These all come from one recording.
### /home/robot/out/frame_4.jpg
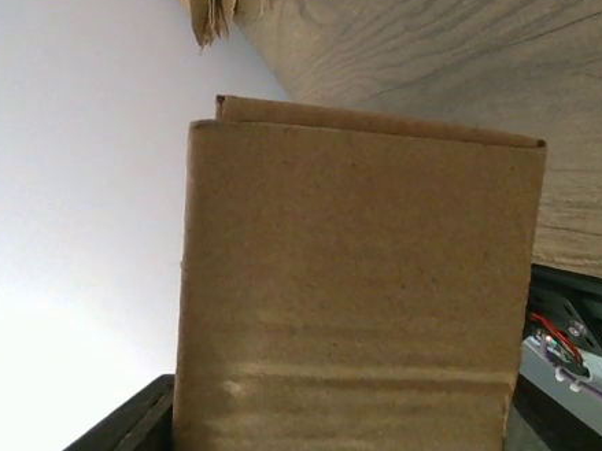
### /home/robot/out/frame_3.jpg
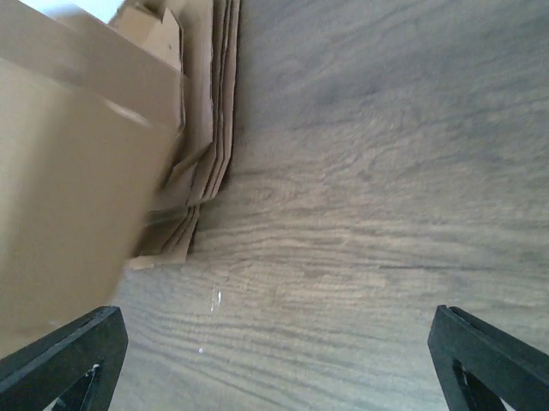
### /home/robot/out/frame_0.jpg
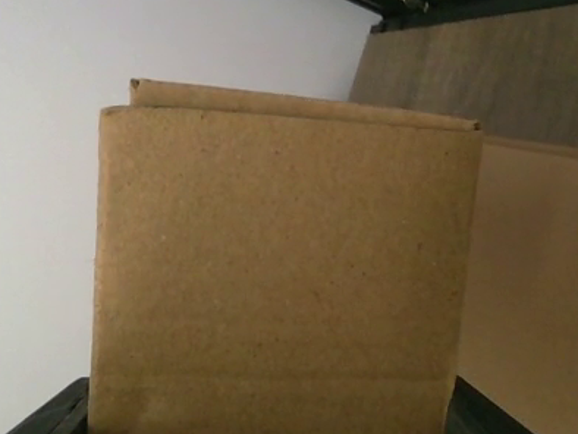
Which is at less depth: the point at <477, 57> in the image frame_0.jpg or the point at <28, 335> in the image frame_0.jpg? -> point at <477, 57> in the image frame_0.jpg
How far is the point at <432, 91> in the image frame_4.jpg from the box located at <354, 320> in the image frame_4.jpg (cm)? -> 33.7
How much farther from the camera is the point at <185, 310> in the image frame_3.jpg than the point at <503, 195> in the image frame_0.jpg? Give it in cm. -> 18.4
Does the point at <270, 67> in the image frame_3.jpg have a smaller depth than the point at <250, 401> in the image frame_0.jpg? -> no
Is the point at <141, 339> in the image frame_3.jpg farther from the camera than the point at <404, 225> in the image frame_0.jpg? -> yes
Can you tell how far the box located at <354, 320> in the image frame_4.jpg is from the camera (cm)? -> 7.6
